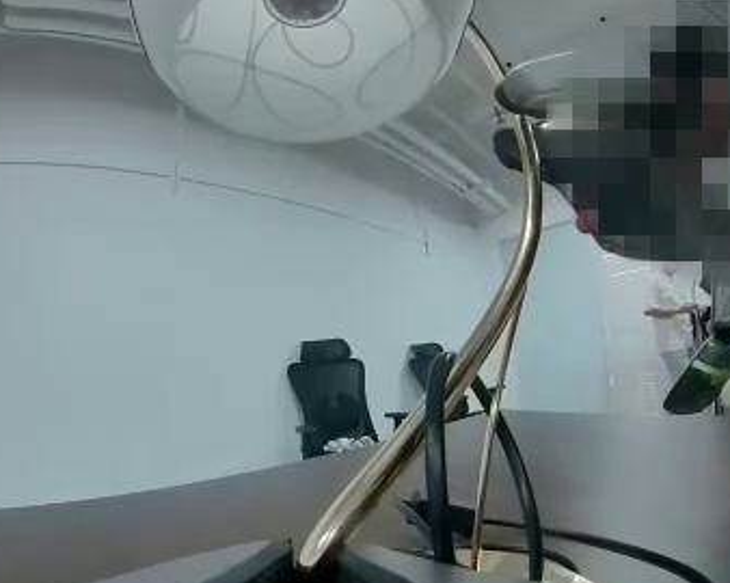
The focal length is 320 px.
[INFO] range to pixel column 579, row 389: 3.25 m.
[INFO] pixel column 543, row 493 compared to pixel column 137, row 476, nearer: Pixel column 543, row 493.
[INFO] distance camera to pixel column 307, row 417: 1.72 m.
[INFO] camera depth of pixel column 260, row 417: 1.64 m.
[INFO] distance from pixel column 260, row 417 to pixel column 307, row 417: 0.27 m.
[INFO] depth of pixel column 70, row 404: 1.01 m.
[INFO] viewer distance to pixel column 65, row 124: 1.31 m.
